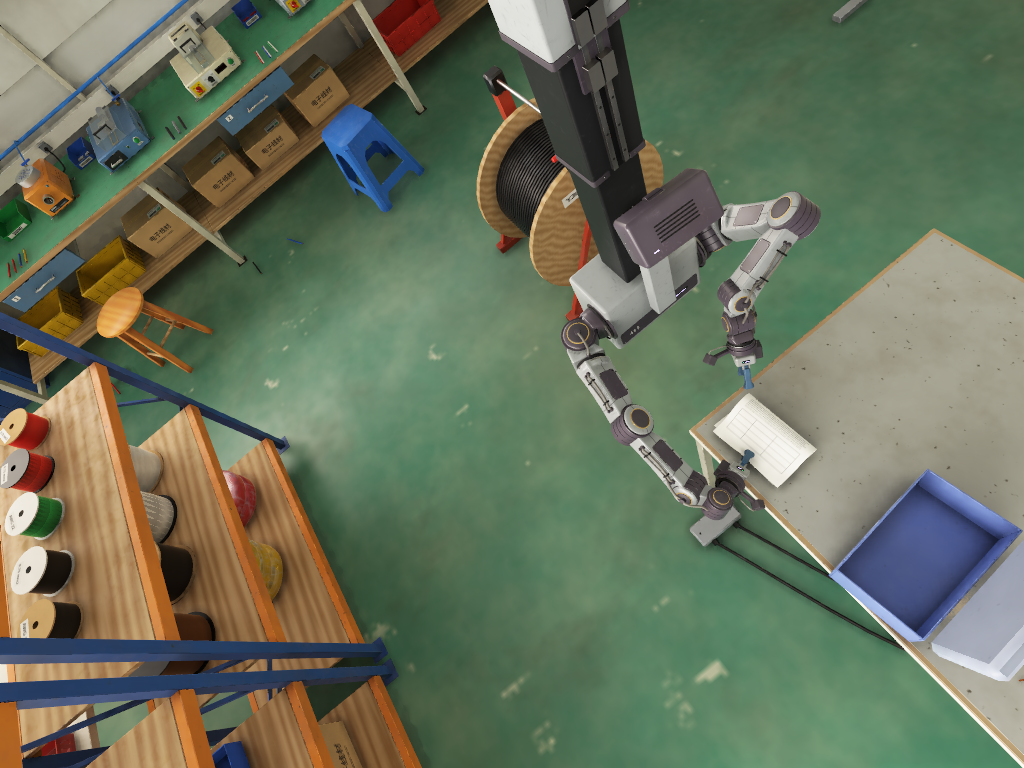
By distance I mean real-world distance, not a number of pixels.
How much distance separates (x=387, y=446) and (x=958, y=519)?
2.212 meters

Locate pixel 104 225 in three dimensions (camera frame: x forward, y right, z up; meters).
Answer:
(3.895, -2.753, 1.071)

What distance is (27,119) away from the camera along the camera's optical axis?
3.305 m

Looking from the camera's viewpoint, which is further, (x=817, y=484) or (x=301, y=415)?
(x=301, y=415)

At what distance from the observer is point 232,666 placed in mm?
1920

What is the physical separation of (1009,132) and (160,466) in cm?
376.4

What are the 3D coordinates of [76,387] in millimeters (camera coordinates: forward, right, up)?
(2110, -1594, -13)

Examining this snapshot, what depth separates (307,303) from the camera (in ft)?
11.194

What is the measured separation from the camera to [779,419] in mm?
1465

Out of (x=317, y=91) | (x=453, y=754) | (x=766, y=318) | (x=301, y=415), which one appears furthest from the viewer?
(x=317, y=91)

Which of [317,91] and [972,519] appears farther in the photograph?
[317,91]

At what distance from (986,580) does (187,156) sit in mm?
4600

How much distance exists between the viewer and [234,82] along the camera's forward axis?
312.6 cm

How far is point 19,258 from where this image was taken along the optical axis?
315.6 cm

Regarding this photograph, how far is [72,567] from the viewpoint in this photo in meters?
1.750

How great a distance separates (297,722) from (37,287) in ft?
9.465

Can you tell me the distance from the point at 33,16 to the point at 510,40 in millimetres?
3526

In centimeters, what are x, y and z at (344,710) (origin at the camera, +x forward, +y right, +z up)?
(221.2, -64.3, -125.3)

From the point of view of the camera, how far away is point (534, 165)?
2382mm

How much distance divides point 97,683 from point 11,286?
2.801 m

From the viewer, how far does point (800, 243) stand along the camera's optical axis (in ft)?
8.161

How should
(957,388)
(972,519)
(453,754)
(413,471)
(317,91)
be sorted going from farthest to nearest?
(317,91) > (413,471) > (453,754) > (957,388) > (972,519)

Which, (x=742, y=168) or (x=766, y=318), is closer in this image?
(x=766, y=318)
